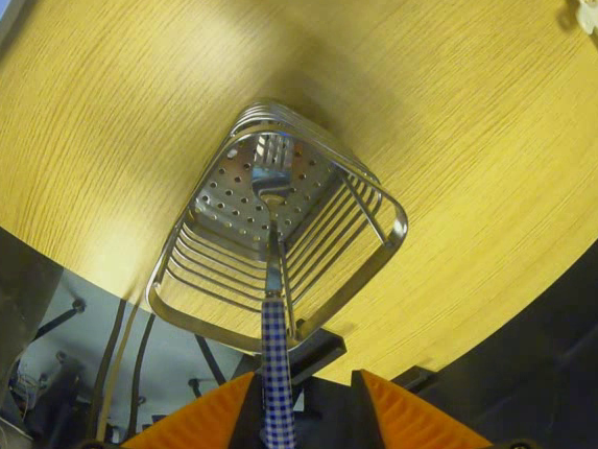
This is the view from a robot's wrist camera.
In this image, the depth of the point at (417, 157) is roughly 8.8 inches.
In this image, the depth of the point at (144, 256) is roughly 9.6 inches.
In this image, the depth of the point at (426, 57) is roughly 7.3 inches.
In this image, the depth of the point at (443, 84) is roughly 7.7 inches.
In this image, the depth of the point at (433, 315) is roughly 12.3 inches.
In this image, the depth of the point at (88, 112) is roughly 7.2 inches.
